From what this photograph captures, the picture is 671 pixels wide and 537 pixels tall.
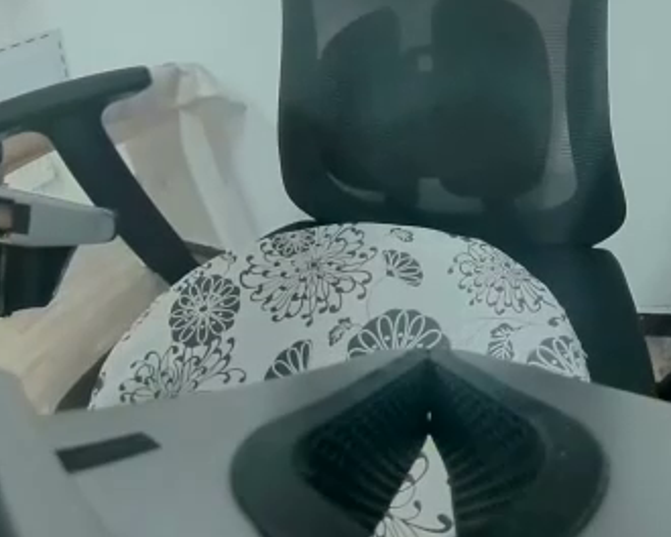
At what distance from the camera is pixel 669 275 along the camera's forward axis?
1.314 feet

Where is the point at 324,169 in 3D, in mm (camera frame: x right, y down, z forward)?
(-21, -142, 445)

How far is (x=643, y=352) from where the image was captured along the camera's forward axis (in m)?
0.153

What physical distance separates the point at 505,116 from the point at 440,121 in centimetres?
7.8

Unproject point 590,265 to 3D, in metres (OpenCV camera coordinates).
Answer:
(0.246, 0.008, 0.236)

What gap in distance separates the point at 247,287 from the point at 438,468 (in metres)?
0.254

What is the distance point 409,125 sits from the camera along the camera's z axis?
1.104 feet

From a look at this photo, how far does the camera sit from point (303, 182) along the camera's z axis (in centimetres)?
47.7

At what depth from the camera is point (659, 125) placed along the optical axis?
10.54 inches

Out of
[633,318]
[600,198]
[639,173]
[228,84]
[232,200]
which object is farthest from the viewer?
[232,200]

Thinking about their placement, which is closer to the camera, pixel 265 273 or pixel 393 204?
pixel 265 273

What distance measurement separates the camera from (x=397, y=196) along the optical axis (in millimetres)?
405

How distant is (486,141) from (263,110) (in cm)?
60.5

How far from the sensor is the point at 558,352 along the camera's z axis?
6.25 inches

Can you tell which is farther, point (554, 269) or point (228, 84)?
point (228, 84)

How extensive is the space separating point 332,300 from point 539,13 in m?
0.361

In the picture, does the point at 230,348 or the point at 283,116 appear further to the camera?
the point at 283,116

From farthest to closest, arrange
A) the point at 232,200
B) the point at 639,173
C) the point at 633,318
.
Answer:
the point at 232,200 > the point at 639,173 > the point at 633,318

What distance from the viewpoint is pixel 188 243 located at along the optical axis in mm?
1445

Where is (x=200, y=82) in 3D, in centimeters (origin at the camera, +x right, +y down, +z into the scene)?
(-34.3, -41.0, 65.5)

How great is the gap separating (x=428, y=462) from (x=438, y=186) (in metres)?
0.301

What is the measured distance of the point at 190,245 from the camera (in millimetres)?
1440

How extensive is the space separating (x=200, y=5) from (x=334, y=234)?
74.2cm
